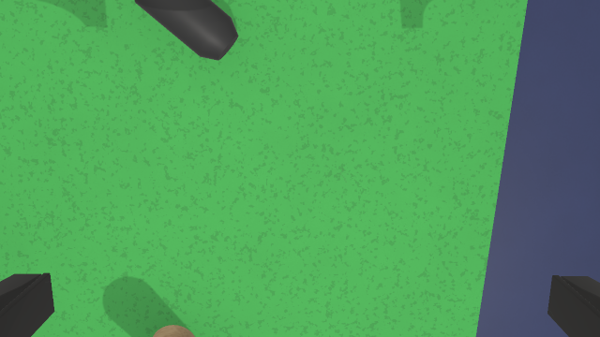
**Estimate the distance between the camera and the plug at pixel column 195, row 24. A rough figure will do.**
Around 21 cm

**camera to pixel column 71, row 156 distance pls
A rough figure will do.**
Around 24 cm

**Is pixel column 259, row 322 at less than 57 cm from the camera? Answer yes or no.**
Yes

**Checking: how far is pixel column 413, row 210 from my camera right now? A rough figure will do.**
Around 25 cm

**How far does the camera sit from pixel column 232, row 220? A rough figure will do.**
Around 25 cm

